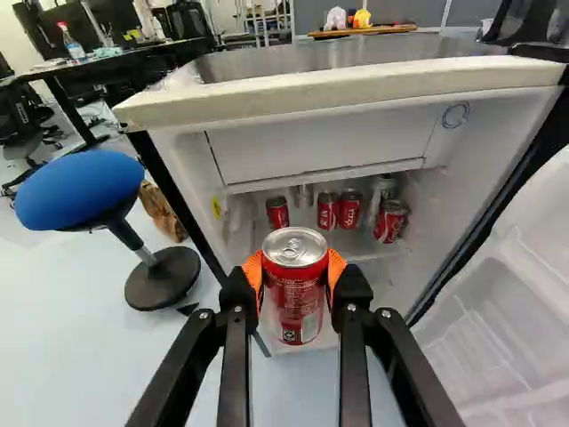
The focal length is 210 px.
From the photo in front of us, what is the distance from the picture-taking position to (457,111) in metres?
0.29

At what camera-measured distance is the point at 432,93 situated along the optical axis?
0.20 m

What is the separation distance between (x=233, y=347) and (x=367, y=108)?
22.3 centimetres

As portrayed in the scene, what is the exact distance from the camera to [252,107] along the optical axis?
192mm

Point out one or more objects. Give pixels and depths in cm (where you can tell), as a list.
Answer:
- blue stool [84, 189]: 52.3 cm
- fridge [311, 154]: 31.6 cm
- shelf [356, 243]: 55.6 cm
- clear bottle [384, 187]
- floor [72, 357]: 78.5 cm

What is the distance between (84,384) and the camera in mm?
714

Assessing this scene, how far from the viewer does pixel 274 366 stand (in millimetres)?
719

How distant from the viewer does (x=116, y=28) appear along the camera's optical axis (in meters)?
1.60

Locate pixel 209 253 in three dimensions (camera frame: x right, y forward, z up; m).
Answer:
(-0.128, 0.323, -0.048)

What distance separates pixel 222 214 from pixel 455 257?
42.6cm

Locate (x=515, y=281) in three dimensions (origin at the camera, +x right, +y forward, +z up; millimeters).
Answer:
(260, 244, -69)

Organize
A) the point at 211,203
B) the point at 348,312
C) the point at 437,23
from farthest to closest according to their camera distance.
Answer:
the point at 437,23 → the point at 211,203 → the point at 348,312

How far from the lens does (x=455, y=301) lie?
33.4 centimetres

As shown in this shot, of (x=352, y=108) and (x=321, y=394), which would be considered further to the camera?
(x=321, y=394)

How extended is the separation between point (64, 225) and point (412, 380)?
72.8 cm

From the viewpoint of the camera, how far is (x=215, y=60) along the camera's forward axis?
36.7cm

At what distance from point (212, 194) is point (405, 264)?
0.50 meters

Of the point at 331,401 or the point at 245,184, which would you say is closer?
the point at 245,184
